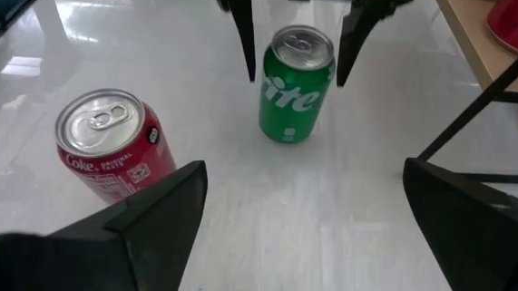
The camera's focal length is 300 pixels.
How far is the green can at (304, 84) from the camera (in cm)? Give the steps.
Physical span ≈ 6.1 cm
Opposite edges: (262, 81), (328, 87)
Apparent span = sqrt((328 - 262)^2 + (87 - 81)^2) = 66 px
Distance = focal length * physical span / apparent span = 300 * 6.1 / 66 = 27.7 cm
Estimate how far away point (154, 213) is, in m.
0.070
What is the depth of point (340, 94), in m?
0.399
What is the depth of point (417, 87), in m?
0.424
